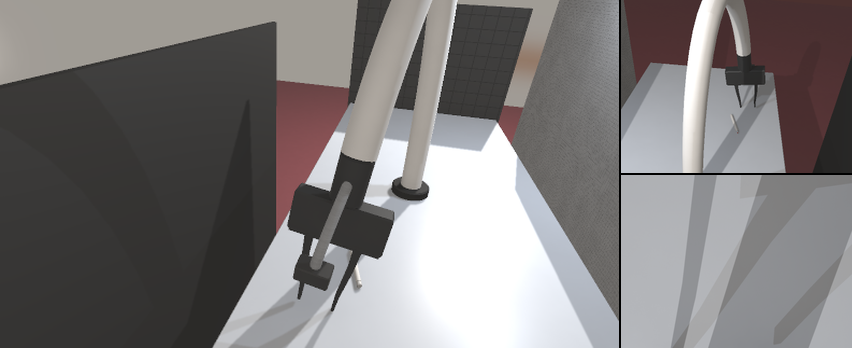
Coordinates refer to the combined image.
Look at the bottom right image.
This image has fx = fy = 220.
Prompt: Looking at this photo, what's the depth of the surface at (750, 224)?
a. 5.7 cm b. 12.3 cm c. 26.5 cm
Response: b. 12.3 cm

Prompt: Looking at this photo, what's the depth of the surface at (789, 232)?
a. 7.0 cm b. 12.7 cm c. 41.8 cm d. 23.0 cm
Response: b. 12.7 cm

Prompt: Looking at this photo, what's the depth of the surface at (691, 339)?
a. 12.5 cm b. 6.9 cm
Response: a. 12.5 cm

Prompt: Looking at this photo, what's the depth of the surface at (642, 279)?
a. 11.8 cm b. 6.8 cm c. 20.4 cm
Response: a. 11.8 cm

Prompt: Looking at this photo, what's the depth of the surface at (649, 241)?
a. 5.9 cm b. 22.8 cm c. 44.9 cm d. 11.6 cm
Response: d. 11.6 cm

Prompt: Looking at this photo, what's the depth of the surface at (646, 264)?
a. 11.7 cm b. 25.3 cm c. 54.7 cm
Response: a. 11.7 cm

